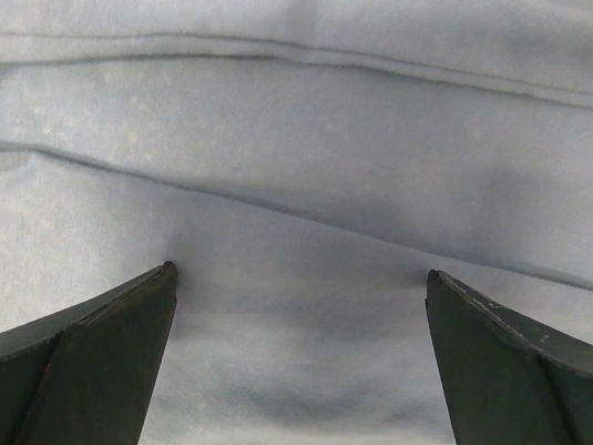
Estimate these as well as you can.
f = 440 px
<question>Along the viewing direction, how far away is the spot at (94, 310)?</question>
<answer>10.5 centimeters</answer>
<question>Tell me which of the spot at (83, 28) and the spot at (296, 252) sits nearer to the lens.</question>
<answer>the spot at (83, 28)</answer>
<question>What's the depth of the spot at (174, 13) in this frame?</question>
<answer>12.4 centimeters</answer>
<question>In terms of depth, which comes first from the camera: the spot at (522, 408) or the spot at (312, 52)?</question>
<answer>the spot at (522, 408)</answer>
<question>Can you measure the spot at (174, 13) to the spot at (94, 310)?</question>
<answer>8.3 centimeters</answer>
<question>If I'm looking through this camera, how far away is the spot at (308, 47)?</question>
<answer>13.2 centimeters</answer>
